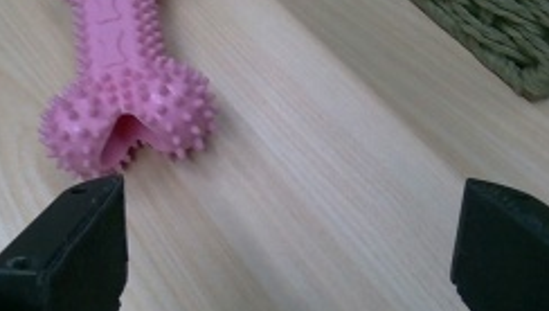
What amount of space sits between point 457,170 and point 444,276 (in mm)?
38

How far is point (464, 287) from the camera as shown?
98mm

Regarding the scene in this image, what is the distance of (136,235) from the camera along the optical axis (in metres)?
0.161

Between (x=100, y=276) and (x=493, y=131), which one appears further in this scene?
(x=493, y=131)

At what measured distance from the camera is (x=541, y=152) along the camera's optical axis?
172 mm

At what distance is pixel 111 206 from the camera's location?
0.086 m

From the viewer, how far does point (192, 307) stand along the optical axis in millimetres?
149

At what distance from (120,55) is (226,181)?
0.056 meters

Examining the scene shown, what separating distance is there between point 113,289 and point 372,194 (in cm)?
10.2

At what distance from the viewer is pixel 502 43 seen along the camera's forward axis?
177 millimetres

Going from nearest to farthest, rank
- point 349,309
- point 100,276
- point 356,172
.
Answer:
point 100,276, point 349,309, point 356,172

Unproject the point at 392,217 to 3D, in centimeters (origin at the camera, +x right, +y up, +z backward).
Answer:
(3.8, -2.0, -16.2)

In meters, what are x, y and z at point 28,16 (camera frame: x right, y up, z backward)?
(-0.109, 0.061, -0.211)

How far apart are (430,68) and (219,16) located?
0.288 feet

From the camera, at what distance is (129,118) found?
16.5cm

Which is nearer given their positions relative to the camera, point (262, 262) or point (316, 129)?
point (262, 262)

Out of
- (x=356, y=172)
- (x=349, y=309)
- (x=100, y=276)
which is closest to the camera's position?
(x=100, y=276)

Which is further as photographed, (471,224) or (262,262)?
(262,262)

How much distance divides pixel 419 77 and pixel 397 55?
13mm

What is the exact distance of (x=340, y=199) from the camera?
6.52 inches

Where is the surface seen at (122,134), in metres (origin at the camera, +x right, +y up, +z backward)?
(-0.052, 0.007, -0.166)

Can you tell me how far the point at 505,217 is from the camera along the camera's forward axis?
0.086m

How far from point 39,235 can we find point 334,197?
0.360 ft
